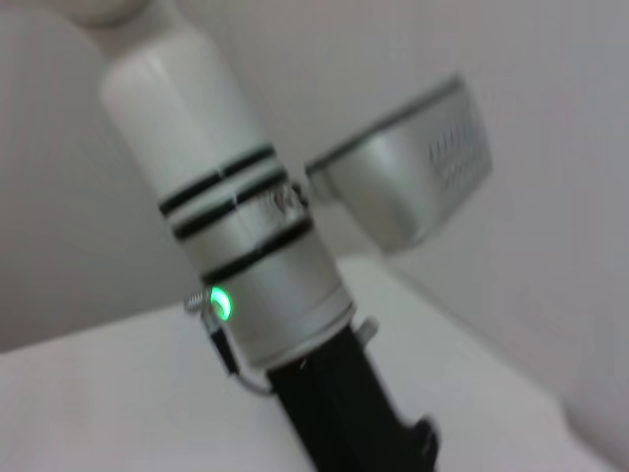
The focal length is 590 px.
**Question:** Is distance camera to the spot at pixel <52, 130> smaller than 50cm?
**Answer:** Nope.

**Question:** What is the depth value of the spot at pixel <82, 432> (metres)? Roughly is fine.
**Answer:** 0.58m.

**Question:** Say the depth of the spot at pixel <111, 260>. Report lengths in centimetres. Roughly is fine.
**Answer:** 101cm.

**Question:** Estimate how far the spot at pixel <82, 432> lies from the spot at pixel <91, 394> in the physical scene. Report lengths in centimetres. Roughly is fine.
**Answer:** 6cm.

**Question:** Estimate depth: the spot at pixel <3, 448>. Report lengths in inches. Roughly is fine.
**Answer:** 22in.

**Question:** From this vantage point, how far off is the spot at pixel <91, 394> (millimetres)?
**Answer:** 627mm.

